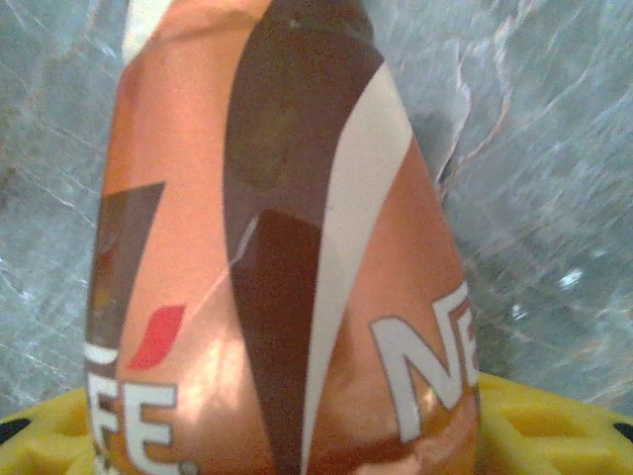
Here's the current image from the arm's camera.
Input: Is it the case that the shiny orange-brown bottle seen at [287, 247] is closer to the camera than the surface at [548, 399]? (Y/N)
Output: Y
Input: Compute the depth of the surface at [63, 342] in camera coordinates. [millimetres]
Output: 118 millimetres
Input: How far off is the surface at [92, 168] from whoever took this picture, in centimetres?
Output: 10.5 centimetres
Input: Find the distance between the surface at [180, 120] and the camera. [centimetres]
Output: 5.3 centimetres
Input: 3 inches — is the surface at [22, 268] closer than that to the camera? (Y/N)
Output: N
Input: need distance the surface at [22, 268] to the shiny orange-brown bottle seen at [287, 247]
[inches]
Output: 4.3 inches
